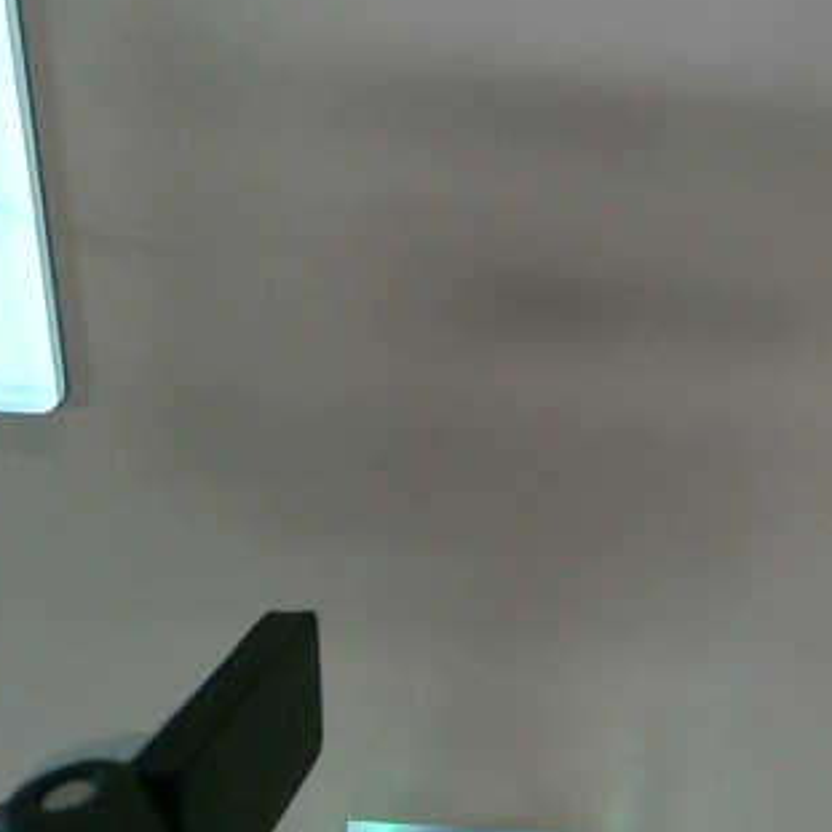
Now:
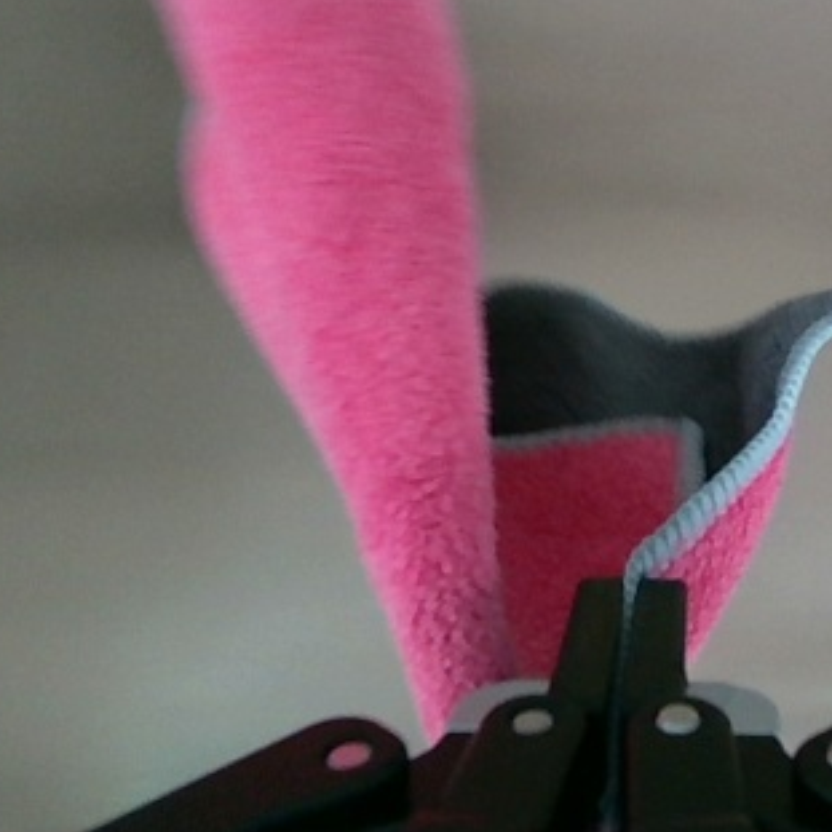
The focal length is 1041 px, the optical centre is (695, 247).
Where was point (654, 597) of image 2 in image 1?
on the gripper
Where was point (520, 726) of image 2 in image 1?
on the gripper
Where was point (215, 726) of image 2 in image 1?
[697, 729]
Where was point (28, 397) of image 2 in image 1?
[601, 384]
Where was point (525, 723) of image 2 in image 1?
on the gripper
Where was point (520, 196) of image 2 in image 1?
out of view
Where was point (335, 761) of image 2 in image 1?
on the gripper
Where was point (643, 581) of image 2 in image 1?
on the gripper
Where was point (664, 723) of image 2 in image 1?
on the gripper
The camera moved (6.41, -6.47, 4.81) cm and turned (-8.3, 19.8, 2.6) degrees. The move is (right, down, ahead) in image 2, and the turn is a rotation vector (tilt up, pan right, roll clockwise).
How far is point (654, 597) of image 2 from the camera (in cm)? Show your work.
Match in image 1: it moves with the camera, so can't triangulate
Estimated depth ≈ 15.2 cm
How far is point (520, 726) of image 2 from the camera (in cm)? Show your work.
Match in image 1: it moves with the camera, so can't triangulate
Estimated depth ≈ 11.6 cm
